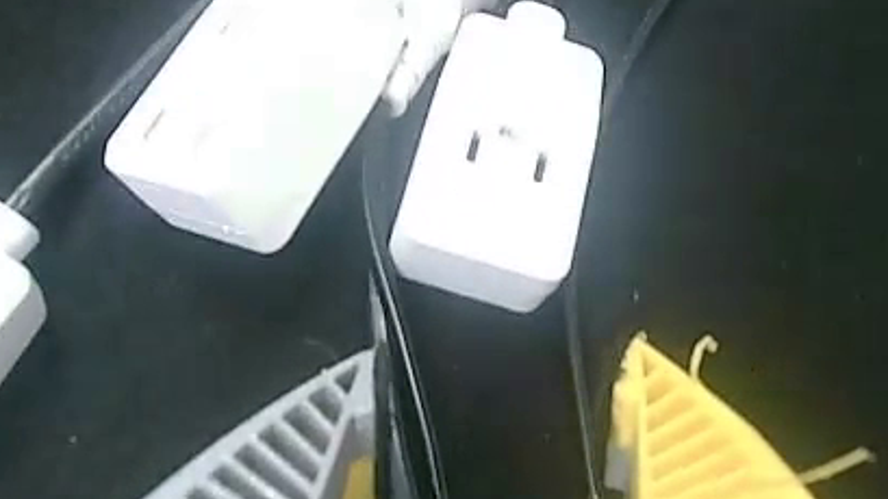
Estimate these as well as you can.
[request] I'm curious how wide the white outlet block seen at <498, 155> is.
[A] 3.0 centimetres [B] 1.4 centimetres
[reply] [A] 3.0 centimetres
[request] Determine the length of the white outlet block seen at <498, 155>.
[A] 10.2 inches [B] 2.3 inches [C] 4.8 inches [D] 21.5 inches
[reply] [B] 2.3 inches
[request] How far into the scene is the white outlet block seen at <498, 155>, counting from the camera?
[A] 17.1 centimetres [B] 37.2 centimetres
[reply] [A] 17.1 centimetres
